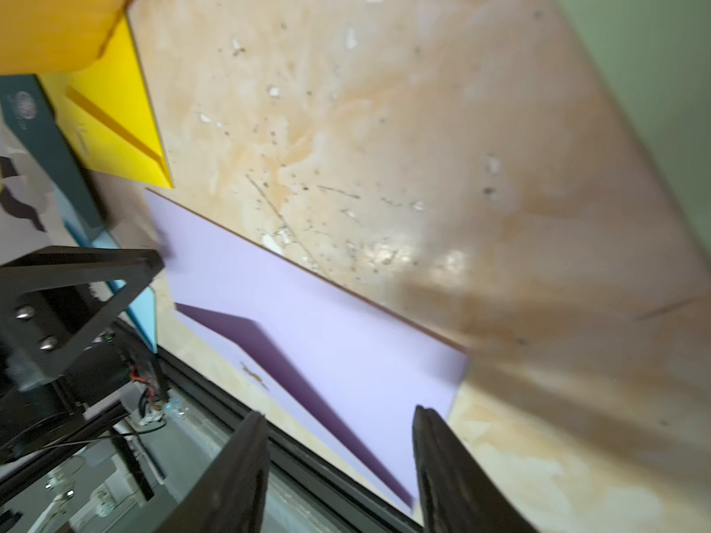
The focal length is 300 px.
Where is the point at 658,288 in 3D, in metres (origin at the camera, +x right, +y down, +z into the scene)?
(0.067, 0.005, 0.070)

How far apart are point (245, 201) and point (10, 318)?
155 millimetres

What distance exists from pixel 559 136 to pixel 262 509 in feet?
0.415

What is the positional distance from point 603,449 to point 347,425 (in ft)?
0.356

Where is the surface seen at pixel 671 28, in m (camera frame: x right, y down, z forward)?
(0.055, -0.039, 0.053)

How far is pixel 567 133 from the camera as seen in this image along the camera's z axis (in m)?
0.068

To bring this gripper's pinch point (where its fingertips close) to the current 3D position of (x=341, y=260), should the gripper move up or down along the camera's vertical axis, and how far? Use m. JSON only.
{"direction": "up", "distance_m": 0.050}

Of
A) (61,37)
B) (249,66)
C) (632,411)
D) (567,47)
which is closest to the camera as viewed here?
(567,47)

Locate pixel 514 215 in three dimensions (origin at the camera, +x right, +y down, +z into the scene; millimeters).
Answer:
(41, -13, 80)

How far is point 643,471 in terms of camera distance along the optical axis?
87 millimetres

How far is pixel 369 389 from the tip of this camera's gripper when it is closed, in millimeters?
46

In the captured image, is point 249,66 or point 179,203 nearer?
point 249,66

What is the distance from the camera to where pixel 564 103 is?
66 millimetres

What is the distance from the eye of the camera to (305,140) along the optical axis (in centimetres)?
10.8

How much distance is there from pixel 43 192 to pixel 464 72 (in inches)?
22.62

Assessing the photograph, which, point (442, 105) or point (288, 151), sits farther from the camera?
point (288, 151)

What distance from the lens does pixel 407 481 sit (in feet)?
0.493

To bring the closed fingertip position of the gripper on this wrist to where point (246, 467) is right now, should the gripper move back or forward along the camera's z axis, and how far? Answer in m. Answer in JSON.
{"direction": "back", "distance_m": 0.018}

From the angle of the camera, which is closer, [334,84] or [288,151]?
[334,84]

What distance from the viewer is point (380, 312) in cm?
11.9

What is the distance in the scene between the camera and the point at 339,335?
139 millimetres

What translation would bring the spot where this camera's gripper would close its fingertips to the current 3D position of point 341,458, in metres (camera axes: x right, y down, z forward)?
(-0.004, 0.058, 0.083)

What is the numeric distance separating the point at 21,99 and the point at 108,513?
1.394m

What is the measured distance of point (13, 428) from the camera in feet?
0.931

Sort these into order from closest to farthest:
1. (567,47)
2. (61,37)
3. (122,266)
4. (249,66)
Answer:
(567,47) < (249,66) < (61,37) < (122,266)

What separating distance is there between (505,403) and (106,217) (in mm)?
346

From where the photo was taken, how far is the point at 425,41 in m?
0.076
